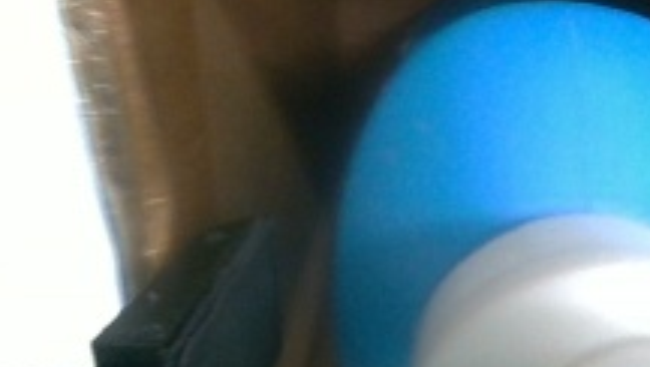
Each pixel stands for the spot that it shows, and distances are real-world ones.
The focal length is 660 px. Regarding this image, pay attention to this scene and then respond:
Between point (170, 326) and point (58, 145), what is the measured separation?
0.750 feet

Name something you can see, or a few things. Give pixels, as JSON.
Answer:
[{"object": "blue bottle", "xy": [552, 200]}]

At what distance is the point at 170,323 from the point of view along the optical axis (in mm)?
69

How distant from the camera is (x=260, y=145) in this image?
4.77 inches

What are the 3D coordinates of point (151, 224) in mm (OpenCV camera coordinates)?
(-20, 5, 82)

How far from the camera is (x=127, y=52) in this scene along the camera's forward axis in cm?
8.0

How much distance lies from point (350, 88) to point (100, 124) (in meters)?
0.164

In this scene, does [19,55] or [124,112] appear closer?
[124,112]

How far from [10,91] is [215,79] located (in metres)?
0.198

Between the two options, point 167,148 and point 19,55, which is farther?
point 19,55

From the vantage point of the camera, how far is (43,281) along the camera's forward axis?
30.3cm

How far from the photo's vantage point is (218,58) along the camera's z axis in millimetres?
110

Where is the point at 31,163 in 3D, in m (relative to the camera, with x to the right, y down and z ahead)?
(-0.117, -0.007, 0.284)

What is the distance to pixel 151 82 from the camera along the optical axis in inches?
3.37

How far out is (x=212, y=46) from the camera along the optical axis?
109mm

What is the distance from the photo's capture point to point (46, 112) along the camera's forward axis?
0.899 ft
